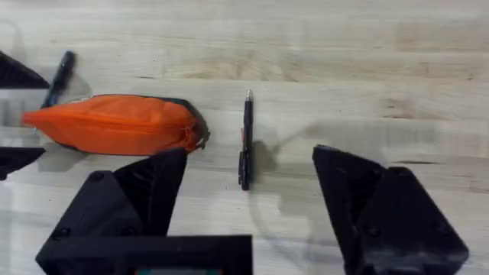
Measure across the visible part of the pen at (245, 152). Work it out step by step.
Real span: about 13.9 cm
Opposite edges: (244, 190), (247, 93)
Span in pixels = sqrt((247 - 244)^2 + (190 - 93)^2) = 97 px
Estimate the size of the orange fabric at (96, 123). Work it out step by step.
Real span: about 21.8 cm
Opposite edges: (23, 120), (191, 127)
Span in pixels = sqrt((191 - 23)^2 + (127 - 120)^2) = 168 px
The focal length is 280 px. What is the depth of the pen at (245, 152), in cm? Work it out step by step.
Distance = focal length * real span / span in pixels = 280 * 13.9 / 97 = 40.1 cm
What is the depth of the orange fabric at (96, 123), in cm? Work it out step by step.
Distance = focal length * real span / span in pixels = 280 * 21.8 / 168 = 36.3 cm
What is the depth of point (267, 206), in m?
0.397
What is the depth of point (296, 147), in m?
0.395
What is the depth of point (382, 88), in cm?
38.2
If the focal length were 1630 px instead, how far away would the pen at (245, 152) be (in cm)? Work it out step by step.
Distance = focal length * real span / span in pixels = 1630 * 13.9 / 97 = 233.6 cm
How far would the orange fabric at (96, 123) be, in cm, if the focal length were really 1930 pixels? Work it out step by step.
Distance = focal length * real span / span in pixels = 1930 * 21.8 / 168 = 250.4 cm
